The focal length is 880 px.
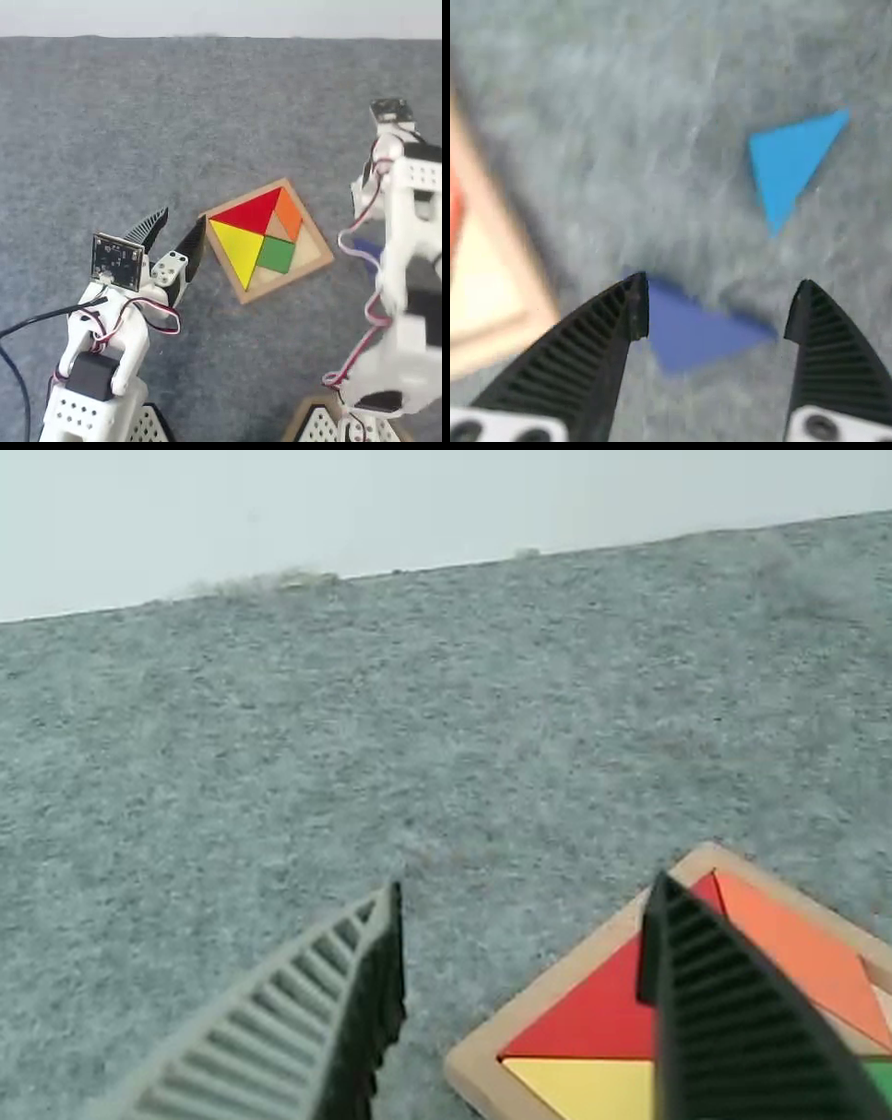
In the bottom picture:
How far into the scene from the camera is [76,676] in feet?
1.228

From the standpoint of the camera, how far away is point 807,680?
362 mm

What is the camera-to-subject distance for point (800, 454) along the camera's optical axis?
462mm

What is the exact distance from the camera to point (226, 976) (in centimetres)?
25.4

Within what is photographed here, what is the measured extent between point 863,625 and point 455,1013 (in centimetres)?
27.6

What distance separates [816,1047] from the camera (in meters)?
0.089

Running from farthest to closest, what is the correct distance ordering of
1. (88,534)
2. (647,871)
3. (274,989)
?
(88,534) > (647,871) > (274,989)

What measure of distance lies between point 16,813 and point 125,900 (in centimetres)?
6.2

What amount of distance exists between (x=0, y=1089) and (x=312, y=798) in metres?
0.126

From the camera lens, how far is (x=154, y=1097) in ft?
0.290

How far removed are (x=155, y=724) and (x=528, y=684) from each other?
5.81 inches

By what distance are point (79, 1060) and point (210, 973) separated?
38 millimetres

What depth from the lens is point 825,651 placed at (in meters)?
0.379

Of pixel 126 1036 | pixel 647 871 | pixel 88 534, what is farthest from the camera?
pixel 88 534

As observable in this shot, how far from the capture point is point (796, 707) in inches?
13.68

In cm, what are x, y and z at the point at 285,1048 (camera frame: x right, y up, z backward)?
(-1.7, -2.7, -9.4)

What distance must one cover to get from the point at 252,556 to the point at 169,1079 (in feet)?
1.202

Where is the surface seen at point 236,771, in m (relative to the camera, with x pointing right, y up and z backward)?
(-0.076, 0.005, -0.324)

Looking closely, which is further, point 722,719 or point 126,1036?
point 722,719

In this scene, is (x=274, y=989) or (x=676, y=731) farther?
(x=676, y=731)

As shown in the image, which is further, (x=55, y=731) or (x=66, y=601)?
(x=66, y=601)

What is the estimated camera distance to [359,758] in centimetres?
32.8

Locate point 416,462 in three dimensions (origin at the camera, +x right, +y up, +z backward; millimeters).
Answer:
(-14, 152, -415)
